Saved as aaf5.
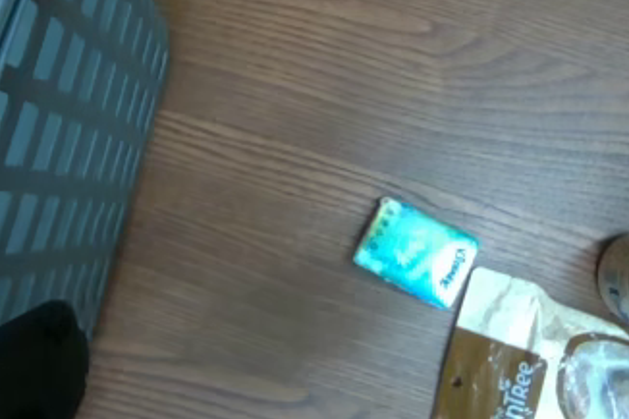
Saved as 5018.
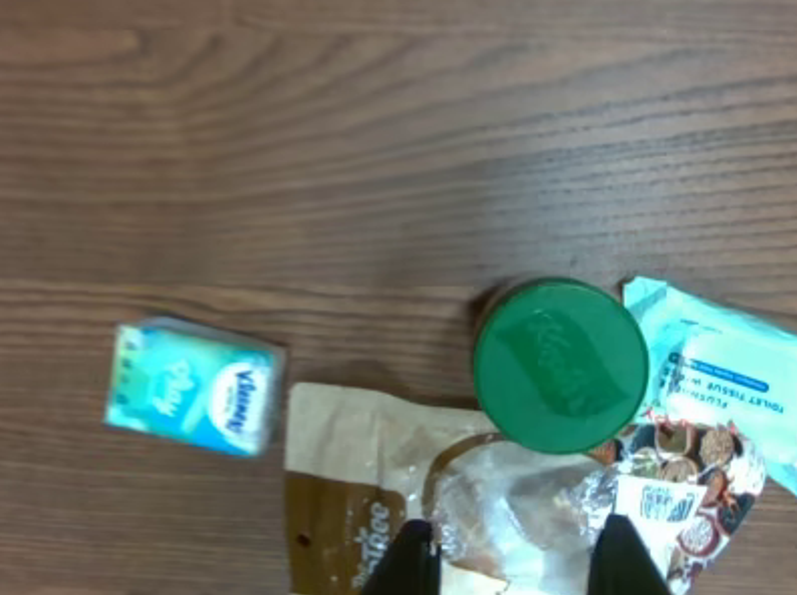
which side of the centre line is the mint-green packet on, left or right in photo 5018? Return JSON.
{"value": "left"}
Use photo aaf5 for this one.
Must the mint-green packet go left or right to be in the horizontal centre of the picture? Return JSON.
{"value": "left"}
